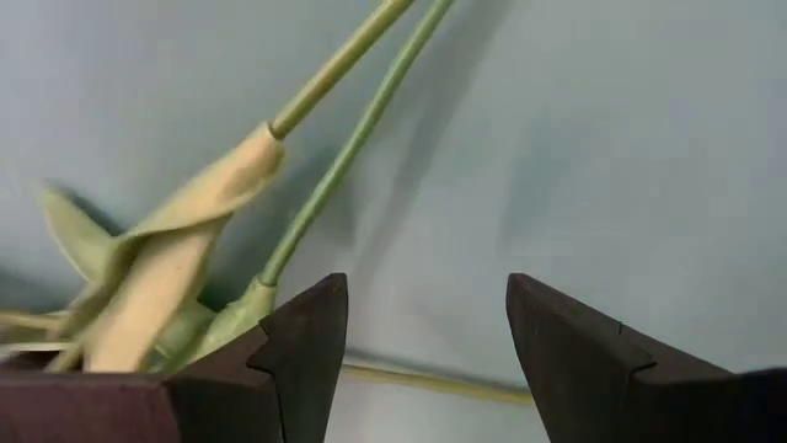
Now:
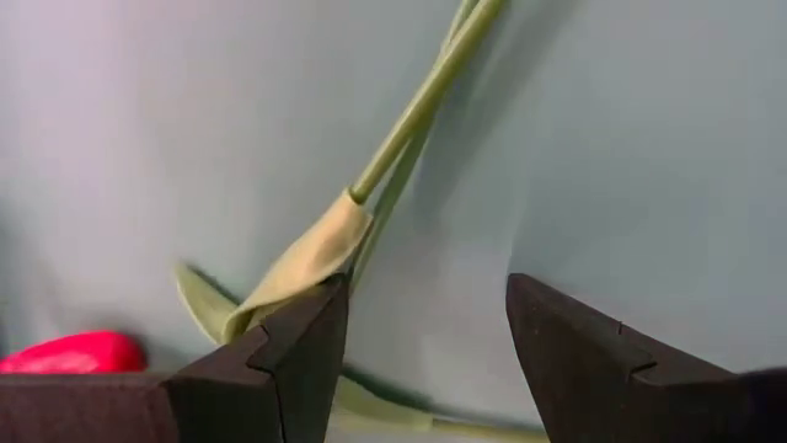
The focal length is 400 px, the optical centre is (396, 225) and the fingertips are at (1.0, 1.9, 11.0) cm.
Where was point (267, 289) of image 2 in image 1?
[165, 219]
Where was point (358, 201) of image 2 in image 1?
[277, 136]
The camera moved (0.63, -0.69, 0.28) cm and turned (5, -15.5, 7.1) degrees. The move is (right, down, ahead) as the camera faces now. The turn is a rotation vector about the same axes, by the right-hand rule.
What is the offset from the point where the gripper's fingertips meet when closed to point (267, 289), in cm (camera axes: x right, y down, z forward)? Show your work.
In image 1: (165, 219)
Lens distortion: small
With the camera's turn undone = (165, 219) rotated by (-5, 15.5, -7.1) degrees = (294, 272)
Disparity in x = 294 - 267 = 27 px
Pixels from centre = 294 - 396 = -102 px
Depth = (focal length × move right - pixels from centre × move ahead) / disparity = (400 × 0.63 - (-102) × 0.28) / 27 = (252 - (-28.56)) / 27 = 280.56 / 27 = 10.4 cm
Right of the camera = (x - centre x) × depth / focal length = (267 - 396) × 10.4 / 400 = -3.4 cm
Down from the camera = (y - centre y) × depth / focal length = (289 - 225) × 10.4 / 400 = 1.7 cm
Offset = (right, down, depth) - fingertips = (-3.4, 1.7, 10.4) - (1.0, 1.9, 11.0) = (-4.4, -0.2, -0.6) cm
Between the fingers? maybe
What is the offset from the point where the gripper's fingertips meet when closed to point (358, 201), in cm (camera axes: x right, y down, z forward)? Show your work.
In image 1: (277, 136)
Lens distortion: small
With the camera's turn undone = (277, 136) rotated by (-5, 15.5, -7.1) degrees = (382, 183)
Disparity in x = 382 - 358 = 24 px
Pixels from centre = 382 - 396 = -14 px
Depth = (focal length × move right - pixels from centre × move ahead) / disparity = (400 × 0.63 - (-14) × 0.28) / 24 = (252 - (-3.92)) / 24 = 255.92 / 24 = 10.7 cm
Right of the camera = (x - centre x) × depth / focal length = (358 - 396) × 10.7 / 400 = -1.0 cm
Down from the camera = (y - centre y) × depth / focal length = (201 - 225) × 10.7 / 400 = -0.6 cm
Offset = (right, down, depth) - fingertips = (-1.0, -0.6, 10.7) - (1.0, 1.9, 11.0) = (-2.0, -2.5, -0.3) cm
Between the fingers? no
